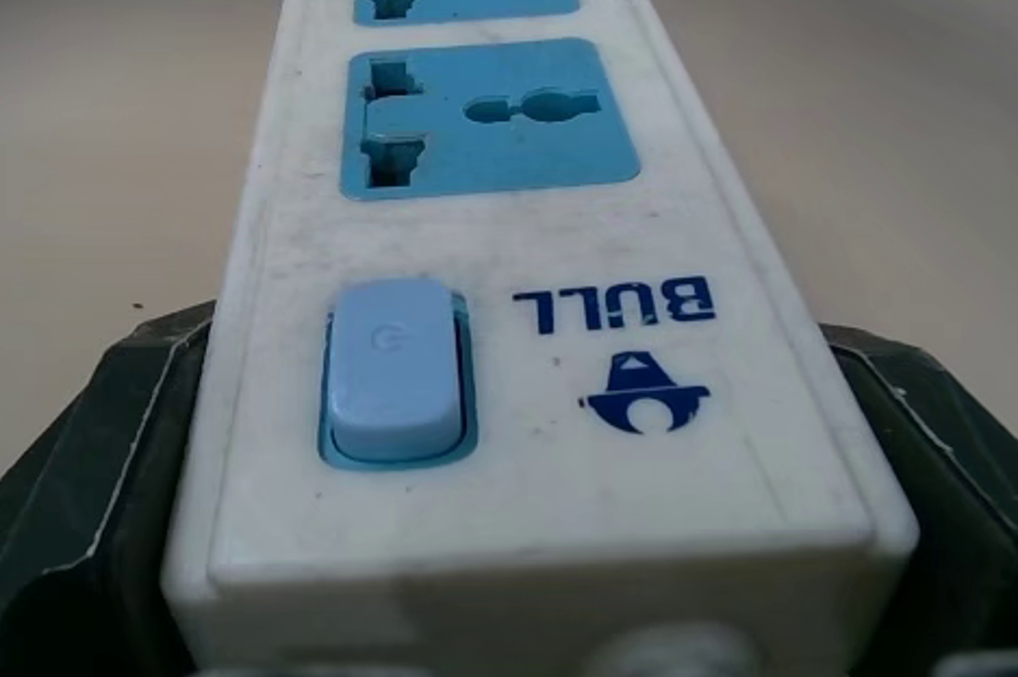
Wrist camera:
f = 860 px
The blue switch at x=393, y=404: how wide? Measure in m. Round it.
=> 0.01 metres
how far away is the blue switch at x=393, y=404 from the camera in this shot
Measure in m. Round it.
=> 0.06 metres
